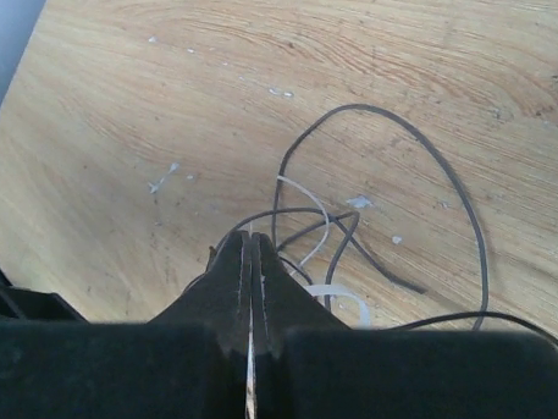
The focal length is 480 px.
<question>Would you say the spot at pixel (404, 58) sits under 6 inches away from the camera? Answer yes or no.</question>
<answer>No</answer>
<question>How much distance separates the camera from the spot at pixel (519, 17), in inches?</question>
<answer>10.7 inches.</answer>
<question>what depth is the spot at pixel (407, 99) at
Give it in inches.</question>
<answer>The camera is 11.9 inches from the spot at pixel (407, 99).</answer>
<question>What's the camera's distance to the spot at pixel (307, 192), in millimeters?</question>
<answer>Maybe 332 millimeters.</answer>
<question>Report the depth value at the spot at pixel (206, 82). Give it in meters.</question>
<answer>0.414 meters.</answer>
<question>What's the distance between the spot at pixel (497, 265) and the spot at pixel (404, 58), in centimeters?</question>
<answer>I get 14.2 centimeters.</answer>
